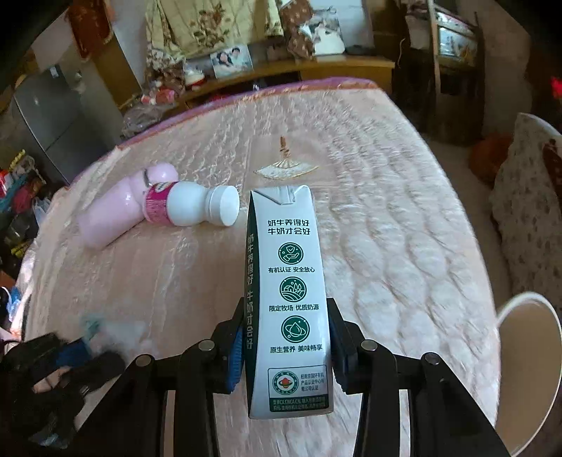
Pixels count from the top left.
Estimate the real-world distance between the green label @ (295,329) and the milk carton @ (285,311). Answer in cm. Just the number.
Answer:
0.8
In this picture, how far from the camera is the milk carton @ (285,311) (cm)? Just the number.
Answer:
8.4
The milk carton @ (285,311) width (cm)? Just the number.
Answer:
3.4
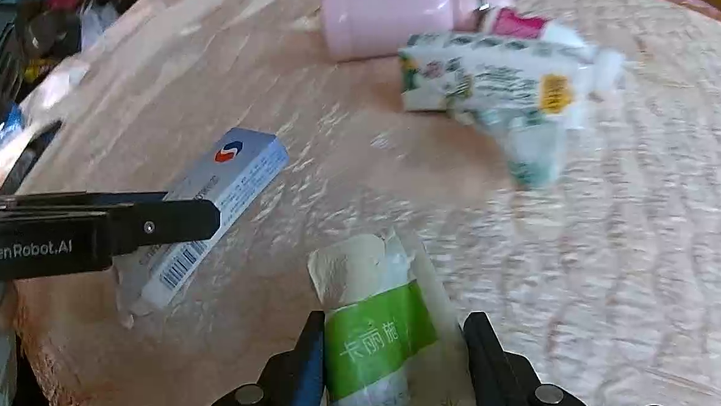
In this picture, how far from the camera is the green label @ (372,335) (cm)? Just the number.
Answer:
10.3
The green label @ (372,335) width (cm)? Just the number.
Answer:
2.2
